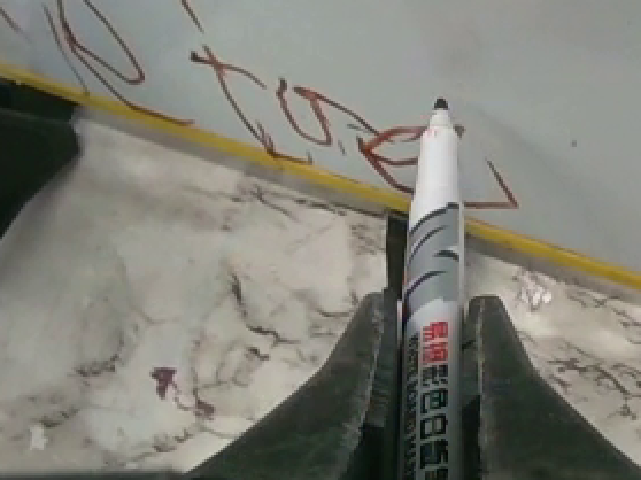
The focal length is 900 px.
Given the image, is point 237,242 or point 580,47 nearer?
point 580,47

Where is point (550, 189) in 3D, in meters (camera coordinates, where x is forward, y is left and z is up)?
(0.204, -0.053, 0.012)

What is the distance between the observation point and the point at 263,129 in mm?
251

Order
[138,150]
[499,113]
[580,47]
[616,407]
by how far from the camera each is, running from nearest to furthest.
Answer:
[580,47], [499,113], [616,407], [138,150]

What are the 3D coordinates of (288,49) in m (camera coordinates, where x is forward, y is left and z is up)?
(0.216, 0.007, 0.045)

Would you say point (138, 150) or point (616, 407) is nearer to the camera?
point (616, 407)

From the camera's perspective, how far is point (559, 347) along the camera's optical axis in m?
0.237

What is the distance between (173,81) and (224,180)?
4.5 centimetres

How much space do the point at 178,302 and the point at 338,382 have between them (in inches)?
7.29

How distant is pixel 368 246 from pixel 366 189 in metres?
0.024

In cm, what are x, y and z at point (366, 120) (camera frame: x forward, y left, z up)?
(22.2, -1.2, 2.9)

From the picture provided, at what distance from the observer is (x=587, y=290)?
238 millimetres

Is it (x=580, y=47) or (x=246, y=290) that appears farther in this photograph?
(x=246, y=290)

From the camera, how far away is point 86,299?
302 mm

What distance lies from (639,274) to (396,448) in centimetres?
12.7

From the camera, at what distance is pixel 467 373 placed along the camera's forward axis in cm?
11.3

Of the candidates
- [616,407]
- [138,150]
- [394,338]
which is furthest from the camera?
[138,150]

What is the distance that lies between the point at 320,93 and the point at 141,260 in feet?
0.333

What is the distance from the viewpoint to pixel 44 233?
31.5 centimetres

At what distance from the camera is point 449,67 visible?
0.190 meters

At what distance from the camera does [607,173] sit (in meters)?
0.189

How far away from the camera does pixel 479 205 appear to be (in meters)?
0.224

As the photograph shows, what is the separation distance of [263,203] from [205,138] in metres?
0.027
